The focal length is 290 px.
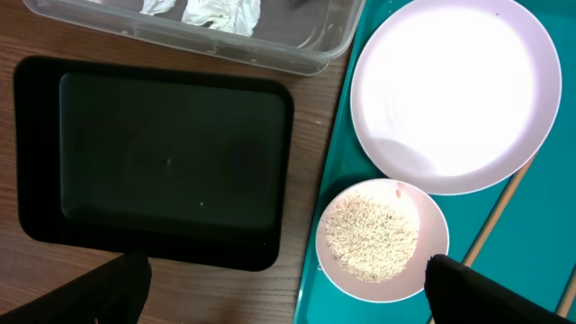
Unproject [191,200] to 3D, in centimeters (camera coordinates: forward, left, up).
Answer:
(32.4, 10.8, -4.1)

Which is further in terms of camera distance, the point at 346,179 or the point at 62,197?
the point at 62,197

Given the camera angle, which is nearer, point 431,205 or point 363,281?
point 431,205

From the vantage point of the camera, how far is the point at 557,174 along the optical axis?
29.0 cm

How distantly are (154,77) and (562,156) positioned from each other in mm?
419

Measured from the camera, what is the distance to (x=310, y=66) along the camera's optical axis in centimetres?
29.0

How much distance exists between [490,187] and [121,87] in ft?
1.31

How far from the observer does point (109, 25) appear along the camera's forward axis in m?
0.30

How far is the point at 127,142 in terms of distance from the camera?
0.32m

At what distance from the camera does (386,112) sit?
29.0 centimetres

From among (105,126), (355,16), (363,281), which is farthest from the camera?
(105,126)

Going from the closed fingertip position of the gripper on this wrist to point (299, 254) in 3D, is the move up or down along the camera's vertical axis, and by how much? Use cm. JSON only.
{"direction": "down", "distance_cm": 6.8}

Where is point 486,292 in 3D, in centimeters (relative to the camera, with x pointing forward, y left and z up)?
(6.8, -4.7, -3.1)

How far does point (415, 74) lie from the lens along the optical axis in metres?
0.28

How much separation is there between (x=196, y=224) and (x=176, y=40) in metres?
0.20

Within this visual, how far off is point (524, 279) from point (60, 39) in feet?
1.83

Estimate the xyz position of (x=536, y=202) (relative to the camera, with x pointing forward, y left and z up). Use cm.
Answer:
(29.6, -25.3, -4.0)

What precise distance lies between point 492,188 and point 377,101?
14.9 cm

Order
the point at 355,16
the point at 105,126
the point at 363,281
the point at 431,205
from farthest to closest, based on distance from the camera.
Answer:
1. the point at 105,126
2. the point at 363,281
3. the point at 431,205
4. the point at 355,16

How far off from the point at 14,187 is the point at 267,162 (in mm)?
300

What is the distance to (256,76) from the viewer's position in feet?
0.98

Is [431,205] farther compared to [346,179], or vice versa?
[346,179]

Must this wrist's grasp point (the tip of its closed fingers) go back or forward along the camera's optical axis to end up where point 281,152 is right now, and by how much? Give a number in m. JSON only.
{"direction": "forward", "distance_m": 0.213}

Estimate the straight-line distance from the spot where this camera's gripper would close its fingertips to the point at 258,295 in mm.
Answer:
274

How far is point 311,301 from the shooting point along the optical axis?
33.3 centimetres

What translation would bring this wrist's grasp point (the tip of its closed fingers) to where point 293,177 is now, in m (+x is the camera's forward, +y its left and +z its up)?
(0.219, -0.006, 0.018)

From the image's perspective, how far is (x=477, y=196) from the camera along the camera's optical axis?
0.30 metres
